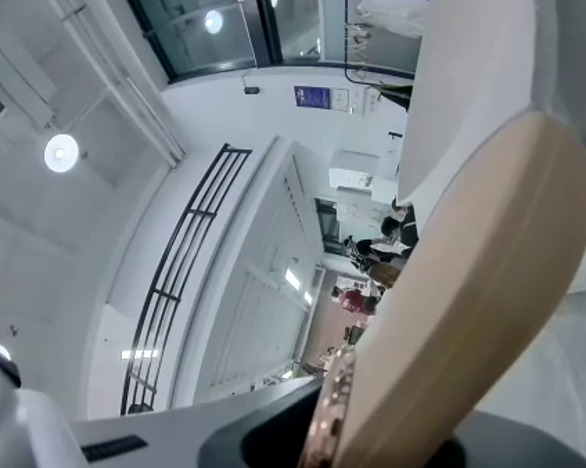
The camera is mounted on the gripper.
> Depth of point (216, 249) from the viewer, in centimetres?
302.6
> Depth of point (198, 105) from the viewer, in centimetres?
324.4
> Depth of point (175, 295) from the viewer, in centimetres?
287.8
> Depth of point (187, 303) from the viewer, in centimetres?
276.0
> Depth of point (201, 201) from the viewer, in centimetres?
342.0
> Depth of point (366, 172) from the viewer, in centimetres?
300.2
